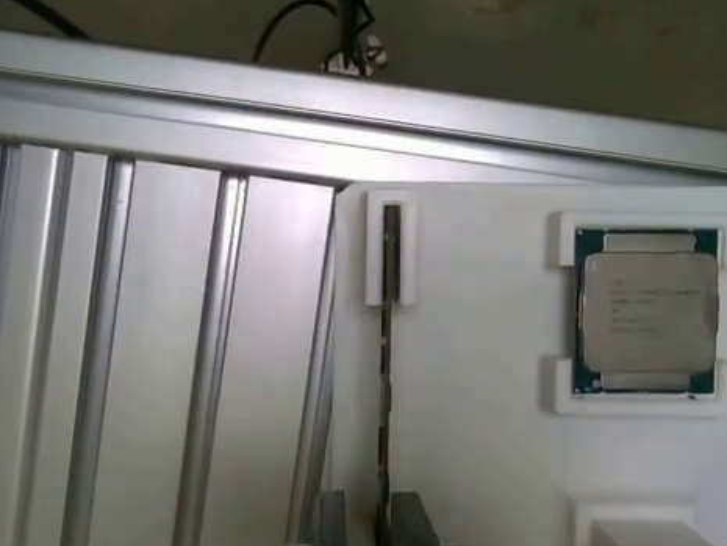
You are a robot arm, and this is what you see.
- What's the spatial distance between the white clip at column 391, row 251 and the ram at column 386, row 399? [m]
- 0.051 m
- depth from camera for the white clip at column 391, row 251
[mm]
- 183 mm
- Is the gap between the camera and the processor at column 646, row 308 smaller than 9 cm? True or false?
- false
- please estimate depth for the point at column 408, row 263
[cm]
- 18.4 cm
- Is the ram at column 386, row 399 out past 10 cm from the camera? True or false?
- true
